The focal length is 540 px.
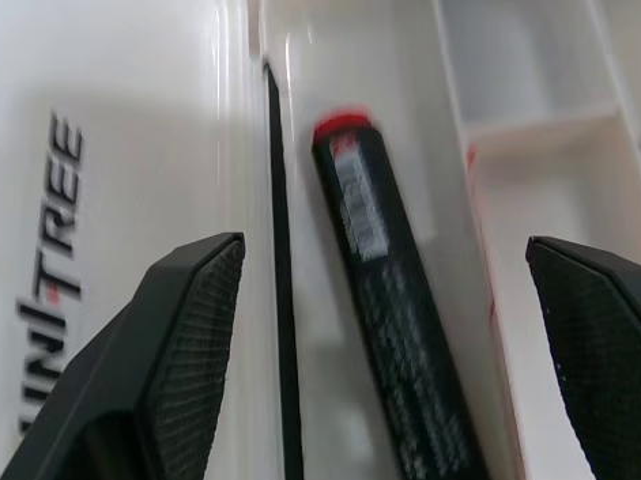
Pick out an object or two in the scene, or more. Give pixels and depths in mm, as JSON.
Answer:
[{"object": "red marker", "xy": [391, 329], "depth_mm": 117}, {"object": "tray", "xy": [542, 173], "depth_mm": 130}]

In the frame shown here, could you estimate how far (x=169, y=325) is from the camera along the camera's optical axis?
0.241ft

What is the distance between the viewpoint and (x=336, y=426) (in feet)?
0.421

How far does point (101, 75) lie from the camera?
0.109 metres

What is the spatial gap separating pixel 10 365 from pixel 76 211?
2.8 centimetres

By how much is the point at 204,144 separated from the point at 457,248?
0.067 meters

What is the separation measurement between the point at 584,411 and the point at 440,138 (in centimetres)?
7.7

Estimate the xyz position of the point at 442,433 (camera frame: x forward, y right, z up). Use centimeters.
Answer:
(10.9, 2.5, -3.9)

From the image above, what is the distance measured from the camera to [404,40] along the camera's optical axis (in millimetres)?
148

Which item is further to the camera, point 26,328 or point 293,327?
point 293,327

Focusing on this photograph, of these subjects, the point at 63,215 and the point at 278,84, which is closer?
the point at 63,215

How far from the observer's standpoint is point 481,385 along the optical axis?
4.78 inches

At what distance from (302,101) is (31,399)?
0.099m

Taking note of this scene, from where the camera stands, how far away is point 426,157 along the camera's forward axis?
139 mm

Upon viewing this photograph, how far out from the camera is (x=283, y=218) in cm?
13.9

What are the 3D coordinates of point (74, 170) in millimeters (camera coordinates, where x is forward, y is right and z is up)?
(99, -45, 13)

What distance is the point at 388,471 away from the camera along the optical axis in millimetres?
124

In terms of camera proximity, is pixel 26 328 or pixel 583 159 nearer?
pixel 26 328
